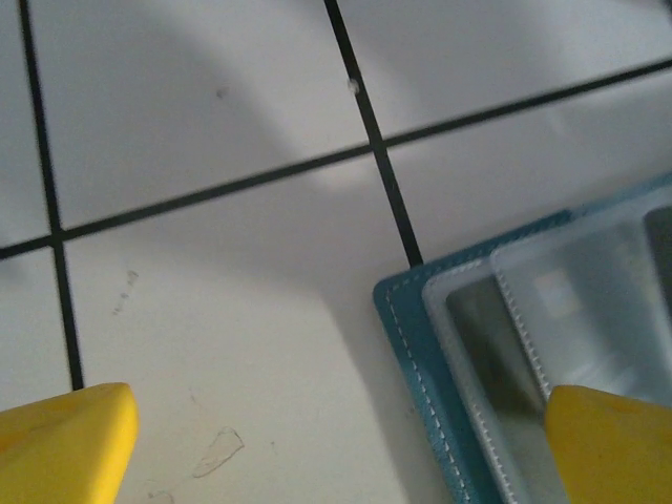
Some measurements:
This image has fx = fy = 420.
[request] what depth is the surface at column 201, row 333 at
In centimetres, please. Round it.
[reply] The camera sees the surface at column 201, row 333 at a depth of 12 centimetres.
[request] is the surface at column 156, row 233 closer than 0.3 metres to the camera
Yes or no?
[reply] yes
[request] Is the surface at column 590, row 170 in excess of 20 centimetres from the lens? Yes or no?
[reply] no
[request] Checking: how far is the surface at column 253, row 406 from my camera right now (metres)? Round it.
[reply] The distance between the lens and the surface at column 253, row 406 is 0.11 metres.
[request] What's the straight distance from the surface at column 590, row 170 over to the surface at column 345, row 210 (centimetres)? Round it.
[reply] From the surface at column 590, row 170 to the surface at column 345, row 210 it is 7 centimetres.
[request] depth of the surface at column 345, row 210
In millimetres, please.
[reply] From the lens, the surface at column 345, row 210 is about 120 millimetres away.
